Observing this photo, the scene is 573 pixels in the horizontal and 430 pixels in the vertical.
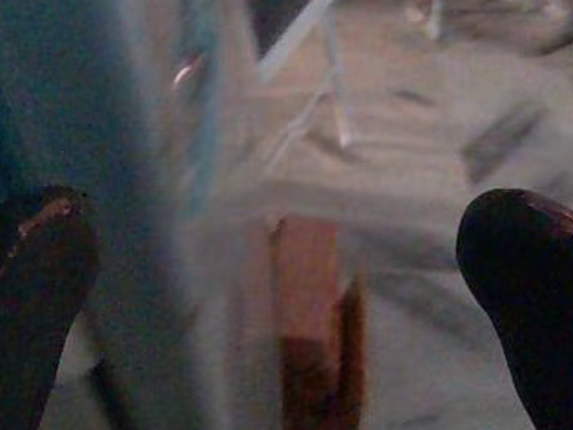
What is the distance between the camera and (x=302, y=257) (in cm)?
83.1

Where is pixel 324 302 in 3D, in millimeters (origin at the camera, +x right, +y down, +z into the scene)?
(48, 113, 792)

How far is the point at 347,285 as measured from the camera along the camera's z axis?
1.011 m

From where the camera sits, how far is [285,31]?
0.883 m

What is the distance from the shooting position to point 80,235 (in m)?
0.092

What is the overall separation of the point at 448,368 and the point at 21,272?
919mm

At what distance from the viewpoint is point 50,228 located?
0.267 feet

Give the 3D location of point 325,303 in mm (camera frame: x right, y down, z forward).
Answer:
(49, 114, 790)

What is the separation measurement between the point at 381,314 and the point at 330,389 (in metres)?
0.191

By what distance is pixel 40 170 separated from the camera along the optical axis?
141 millimetres

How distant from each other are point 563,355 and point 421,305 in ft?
3.078

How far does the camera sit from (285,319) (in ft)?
2.507

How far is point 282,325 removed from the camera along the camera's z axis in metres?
0.757

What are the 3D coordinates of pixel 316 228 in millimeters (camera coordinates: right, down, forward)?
(42, 19, 867)

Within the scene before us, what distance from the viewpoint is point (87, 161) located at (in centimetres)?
14.1

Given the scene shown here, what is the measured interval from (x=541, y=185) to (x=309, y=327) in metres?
0.645

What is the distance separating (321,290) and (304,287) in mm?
22
